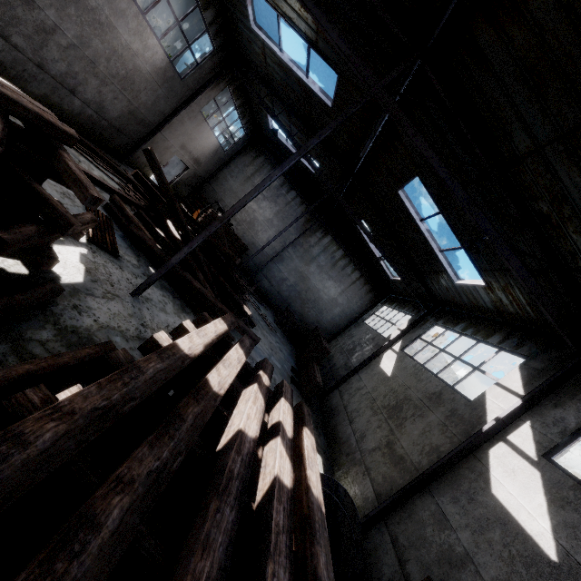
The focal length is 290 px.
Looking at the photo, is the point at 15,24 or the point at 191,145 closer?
the point at 15,24

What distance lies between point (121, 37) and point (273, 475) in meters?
13.9

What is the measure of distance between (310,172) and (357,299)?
1007 centimetres

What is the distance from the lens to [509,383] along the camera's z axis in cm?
785

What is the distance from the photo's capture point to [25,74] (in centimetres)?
900

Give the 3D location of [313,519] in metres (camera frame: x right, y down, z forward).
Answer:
(0.21, 2.10, 2.66)

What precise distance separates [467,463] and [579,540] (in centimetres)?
233

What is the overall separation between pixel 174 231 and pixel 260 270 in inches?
502

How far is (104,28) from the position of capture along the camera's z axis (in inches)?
371

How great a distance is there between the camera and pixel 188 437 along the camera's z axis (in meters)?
2.03

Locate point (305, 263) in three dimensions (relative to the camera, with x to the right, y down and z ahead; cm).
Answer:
(118, -210, 2283)

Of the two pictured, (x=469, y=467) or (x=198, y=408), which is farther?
(x=469, y=467)

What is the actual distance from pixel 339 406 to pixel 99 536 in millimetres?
13222

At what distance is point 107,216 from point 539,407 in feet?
40.3

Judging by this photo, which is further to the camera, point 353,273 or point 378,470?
point 353,273

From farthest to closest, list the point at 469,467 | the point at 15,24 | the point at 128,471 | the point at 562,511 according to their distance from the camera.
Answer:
1. the point at 15,24
2. the point at 469,467
3. the point at 562,511
4. the point at 128,471

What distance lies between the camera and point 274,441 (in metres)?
3.22

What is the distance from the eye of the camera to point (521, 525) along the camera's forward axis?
5137mm

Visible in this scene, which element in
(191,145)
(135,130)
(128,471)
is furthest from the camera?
(191,145)

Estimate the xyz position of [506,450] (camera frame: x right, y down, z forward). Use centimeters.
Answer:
(476, 354, 641)

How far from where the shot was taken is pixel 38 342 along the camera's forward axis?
13.1 feet

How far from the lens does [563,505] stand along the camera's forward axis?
4973 millimetres

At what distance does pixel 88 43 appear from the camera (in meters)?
9.45
